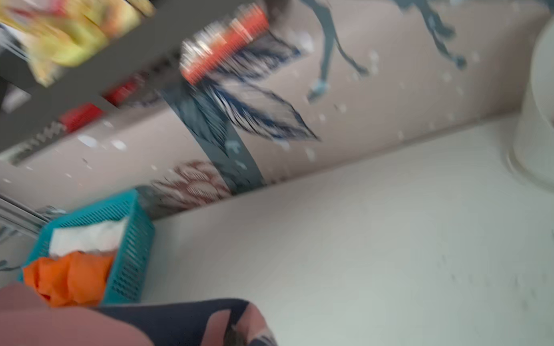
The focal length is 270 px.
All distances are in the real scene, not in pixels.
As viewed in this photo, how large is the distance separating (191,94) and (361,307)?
417 mm

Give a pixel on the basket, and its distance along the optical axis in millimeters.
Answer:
(133, 245), 522 millimeters

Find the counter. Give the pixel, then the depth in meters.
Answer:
(400,265), 0.401 meters

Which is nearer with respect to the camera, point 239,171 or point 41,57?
point 41,57

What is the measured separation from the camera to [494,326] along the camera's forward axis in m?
0.332

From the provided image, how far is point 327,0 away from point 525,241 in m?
0.384

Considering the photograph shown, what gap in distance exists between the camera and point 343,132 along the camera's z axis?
1.770 ft

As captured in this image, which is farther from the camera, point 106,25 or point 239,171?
point 239,171

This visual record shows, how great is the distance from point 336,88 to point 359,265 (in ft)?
0.895

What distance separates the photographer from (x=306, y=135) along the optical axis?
21.37 inches

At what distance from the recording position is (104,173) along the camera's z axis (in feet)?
1.947

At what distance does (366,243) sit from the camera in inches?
17.17

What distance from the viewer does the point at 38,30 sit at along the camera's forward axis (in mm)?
228

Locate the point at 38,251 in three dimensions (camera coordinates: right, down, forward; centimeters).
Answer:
(-60.5, 18.5, 60.1)

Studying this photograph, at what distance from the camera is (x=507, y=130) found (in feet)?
1.518

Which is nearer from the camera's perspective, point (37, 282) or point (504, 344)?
point (504, 344)

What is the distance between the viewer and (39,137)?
0.981ft

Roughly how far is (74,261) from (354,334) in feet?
1.847

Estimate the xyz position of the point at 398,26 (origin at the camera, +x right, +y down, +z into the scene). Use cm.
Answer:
(16.8, -19.2, 42.1)
